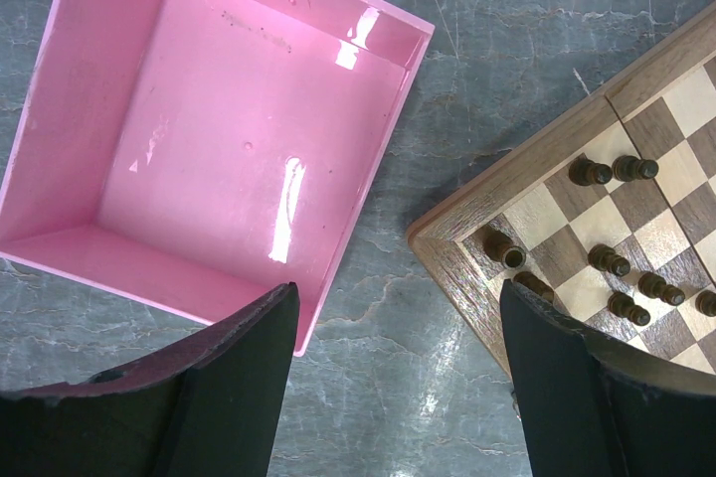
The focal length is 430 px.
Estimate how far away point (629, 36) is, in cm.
26.8
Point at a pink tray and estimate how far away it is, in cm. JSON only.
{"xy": [212, 109], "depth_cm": 25.1}
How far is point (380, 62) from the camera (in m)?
0.254
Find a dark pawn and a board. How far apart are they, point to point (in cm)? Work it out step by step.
Dark pawn: pixel (653, 287), depth: about 26.2 cm
Board: pixel (697, 224), depth: about 26.8 cm
Gap across the image: about 5.1 cm
Depth gap = 26.8 - 26.2 = 0.6 cm
Distance = sqrt(gap across the image^2 + depth gap^2) = sqrt(5.1^2 + 0.6^2) = 5.1 cm
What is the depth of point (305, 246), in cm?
27.0
